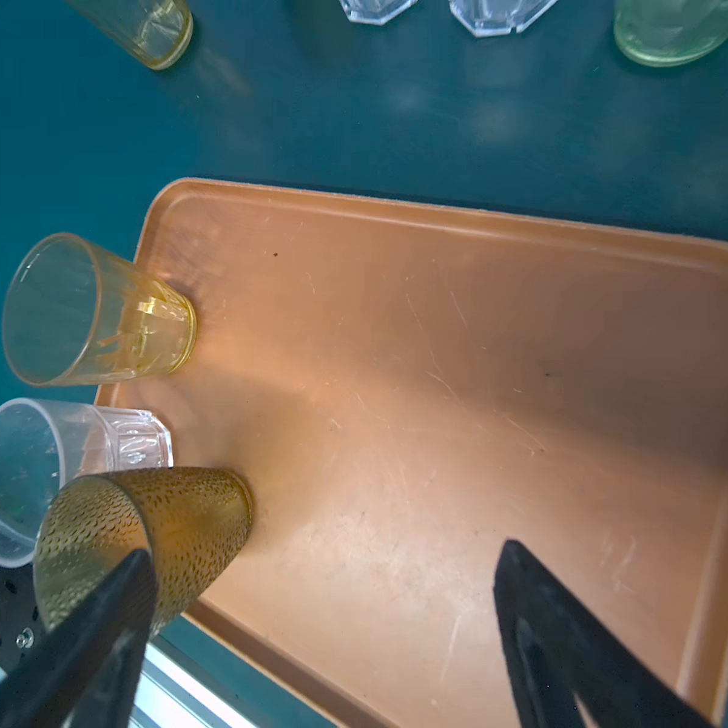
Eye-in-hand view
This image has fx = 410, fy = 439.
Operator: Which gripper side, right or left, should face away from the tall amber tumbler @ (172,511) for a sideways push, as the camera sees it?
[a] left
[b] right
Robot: [b] right
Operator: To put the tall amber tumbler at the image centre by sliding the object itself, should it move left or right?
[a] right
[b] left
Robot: [a] right
